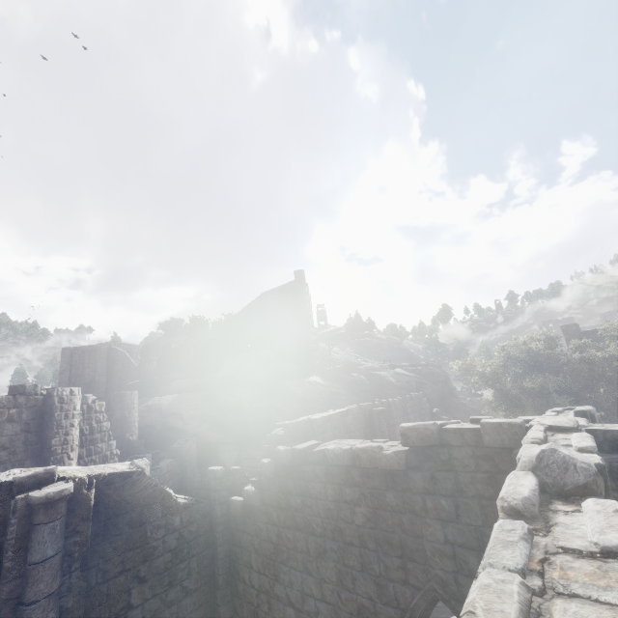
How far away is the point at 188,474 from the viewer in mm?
21188

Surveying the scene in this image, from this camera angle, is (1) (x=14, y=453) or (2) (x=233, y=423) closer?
(1) (x=14, y=453)

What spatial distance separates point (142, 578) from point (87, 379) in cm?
3674

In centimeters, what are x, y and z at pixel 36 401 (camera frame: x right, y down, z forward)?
(-1095, 370, 1241)

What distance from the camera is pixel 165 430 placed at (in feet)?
84.3

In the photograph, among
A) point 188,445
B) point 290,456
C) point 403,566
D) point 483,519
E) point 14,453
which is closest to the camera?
point 483,519

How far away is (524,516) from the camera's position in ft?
7.13

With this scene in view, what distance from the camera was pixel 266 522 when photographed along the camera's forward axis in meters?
8.55

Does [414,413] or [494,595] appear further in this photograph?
[414,413]

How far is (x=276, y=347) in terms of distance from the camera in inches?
1437

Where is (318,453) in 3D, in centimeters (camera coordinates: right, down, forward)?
(23, 357, 764)

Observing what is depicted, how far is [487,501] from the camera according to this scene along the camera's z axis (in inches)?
207

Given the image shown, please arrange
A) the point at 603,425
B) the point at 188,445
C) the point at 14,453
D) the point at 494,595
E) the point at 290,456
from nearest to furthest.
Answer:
the point at 494,595 < the point at 603,425 < the point at 290,456 < the point at 14,453 < the point at 188,445

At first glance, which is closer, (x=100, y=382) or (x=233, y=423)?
(x=233, y=423)

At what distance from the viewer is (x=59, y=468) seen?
25.0 ft

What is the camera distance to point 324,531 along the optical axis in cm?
730

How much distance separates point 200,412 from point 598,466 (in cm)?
2798

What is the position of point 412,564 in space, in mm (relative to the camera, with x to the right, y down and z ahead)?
(1997, 4914, 5945)

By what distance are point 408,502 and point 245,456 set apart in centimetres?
2089

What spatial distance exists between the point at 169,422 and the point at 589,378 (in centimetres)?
3235

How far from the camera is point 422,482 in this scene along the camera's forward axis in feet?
19.6

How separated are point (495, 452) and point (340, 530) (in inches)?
158

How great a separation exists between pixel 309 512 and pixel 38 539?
18.6 feet
